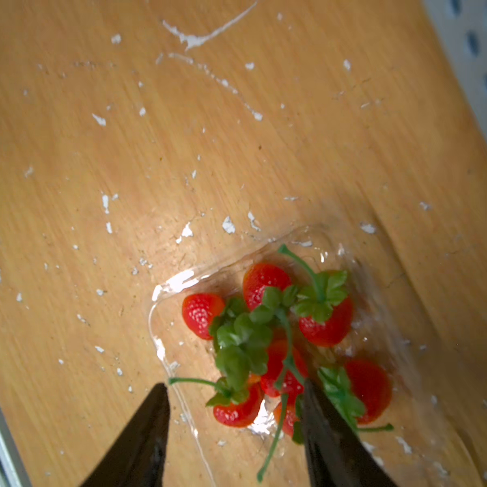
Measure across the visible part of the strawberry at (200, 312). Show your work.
Actual size: about 2.1 cm
Edges: (193, 331), (208, 293)
Size in the image = sqrt((208 - 193)^2 + (331 - 293)^2) = 41 px
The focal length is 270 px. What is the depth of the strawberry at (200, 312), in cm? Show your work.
Depth = focal length * actual size / size in the image = 270 * 2.1 / 41 = 13.8 cm
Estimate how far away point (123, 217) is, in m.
0.173
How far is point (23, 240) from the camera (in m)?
0.201
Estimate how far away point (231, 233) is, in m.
0.151
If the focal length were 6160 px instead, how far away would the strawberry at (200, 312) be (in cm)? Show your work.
Depth = focal length * actual size / size in the image = 6160 * 2.1 / 41 = 315.5 cm
